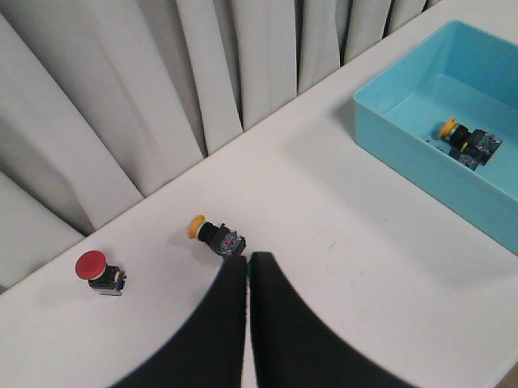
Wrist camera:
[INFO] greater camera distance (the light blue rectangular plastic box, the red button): the light blue rectangular plastic box
